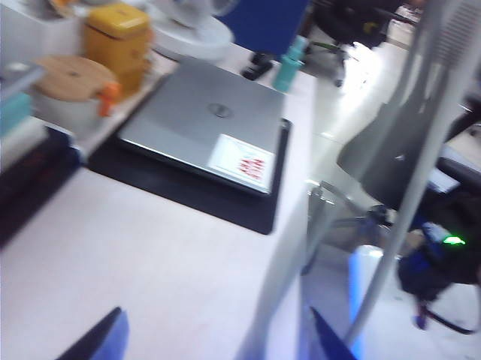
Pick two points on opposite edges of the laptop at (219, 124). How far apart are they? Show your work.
Actual span ~ 22.8 cm
Edges: (148, 97), (277, 147)
Apparent span = sqrt((277 - 148)**2 + (147 - 97)**2) = 138 px
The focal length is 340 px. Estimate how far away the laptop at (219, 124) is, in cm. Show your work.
Depth = focal length * actual span / apparent span = 340 * 22.8 / 138 = 56.2 cm
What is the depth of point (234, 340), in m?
0.348
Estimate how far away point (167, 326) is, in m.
0.337
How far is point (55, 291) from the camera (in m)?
0.327
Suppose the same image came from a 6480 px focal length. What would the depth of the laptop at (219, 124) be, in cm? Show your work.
Depth = focal length * actual span / apparent span = 6480 * 22.8 / 138 = 1070.6 cm
